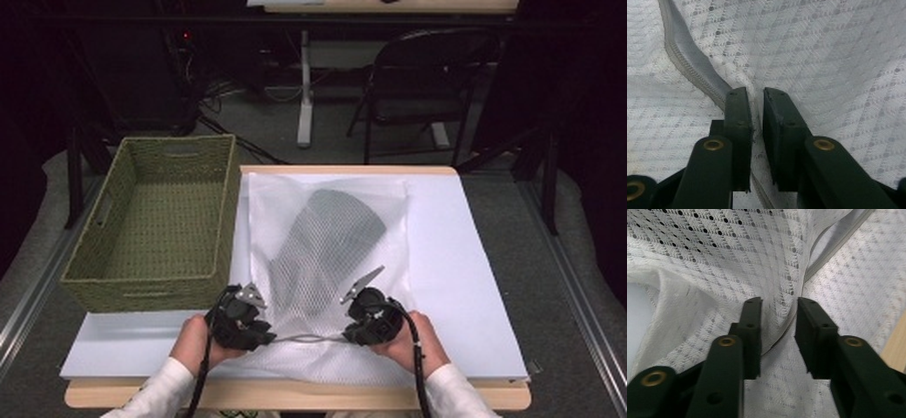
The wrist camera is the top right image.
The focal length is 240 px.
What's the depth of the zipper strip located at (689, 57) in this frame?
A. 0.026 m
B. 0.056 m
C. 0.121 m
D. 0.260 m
C
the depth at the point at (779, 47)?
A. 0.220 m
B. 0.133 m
B
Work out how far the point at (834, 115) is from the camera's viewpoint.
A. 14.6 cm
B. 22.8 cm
A
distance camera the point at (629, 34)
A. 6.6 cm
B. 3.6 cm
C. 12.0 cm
C
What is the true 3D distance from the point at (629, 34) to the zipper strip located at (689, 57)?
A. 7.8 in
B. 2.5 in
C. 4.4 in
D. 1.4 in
D
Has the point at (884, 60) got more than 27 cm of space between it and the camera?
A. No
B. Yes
A
